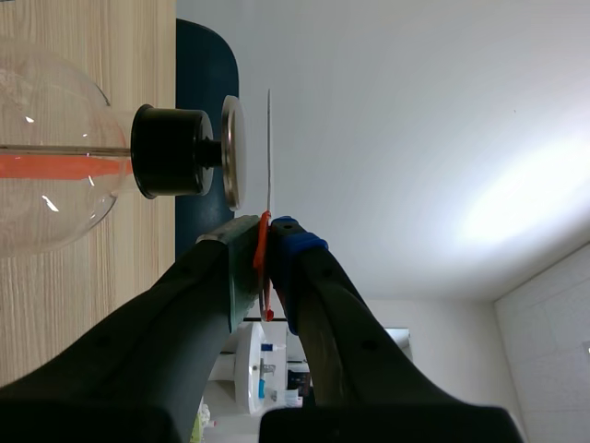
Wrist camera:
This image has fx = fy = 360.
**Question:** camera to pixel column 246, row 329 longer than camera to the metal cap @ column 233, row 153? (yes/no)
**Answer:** yes

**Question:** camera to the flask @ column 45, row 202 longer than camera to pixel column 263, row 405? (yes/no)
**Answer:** no

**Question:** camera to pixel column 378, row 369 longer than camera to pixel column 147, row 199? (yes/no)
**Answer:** no

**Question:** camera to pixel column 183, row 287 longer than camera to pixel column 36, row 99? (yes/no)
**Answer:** no

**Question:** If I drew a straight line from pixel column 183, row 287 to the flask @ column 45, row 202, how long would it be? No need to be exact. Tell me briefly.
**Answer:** They're about 9 cm apart.

